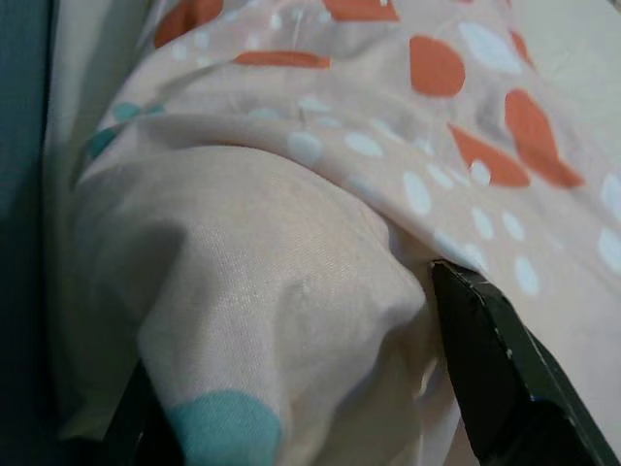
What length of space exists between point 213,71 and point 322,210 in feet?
0.282

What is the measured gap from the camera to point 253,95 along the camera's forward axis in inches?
5.27

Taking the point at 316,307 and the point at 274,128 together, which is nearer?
the point at 316,307

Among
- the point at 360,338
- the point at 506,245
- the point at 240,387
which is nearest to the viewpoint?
the point at 240,387

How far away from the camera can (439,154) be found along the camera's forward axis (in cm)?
14.0

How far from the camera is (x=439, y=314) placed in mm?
101

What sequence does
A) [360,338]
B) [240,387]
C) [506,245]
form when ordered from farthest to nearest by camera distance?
1. [506,245]
2. [360,338]
3. [240,387]

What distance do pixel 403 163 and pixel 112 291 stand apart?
0.266 feet

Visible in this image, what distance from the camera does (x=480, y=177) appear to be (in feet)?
0.473

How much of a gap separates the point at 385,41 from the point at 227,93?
0.070 metres

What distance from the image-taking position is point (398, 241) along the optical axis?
0.103 m

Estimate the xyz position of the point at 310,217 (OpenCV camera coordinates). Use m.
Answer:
(-0.001, -0.003, 0.082)

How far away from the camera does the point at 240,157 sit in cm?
8.6

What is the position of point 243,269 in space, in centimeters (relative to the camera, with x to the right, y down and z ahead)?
(-1.1, 0.6, 6.4)

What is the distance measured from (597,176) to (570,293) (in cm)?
7.1

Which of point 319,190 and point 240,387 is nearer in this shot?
point 240,387

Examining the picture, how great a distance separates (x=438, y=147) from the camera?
0.142m

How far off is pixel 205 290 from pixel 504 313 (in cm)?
5.9

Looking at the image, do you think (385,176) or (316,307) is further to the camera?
(385,176)

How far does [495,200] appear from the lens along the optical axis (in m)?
0.132

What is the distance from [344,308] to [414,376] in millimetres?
36

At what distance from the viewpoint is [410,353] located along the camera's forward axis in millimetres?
97

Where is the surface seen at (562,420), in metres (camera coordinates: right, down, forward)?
(0.040, 0.031, 0.064)
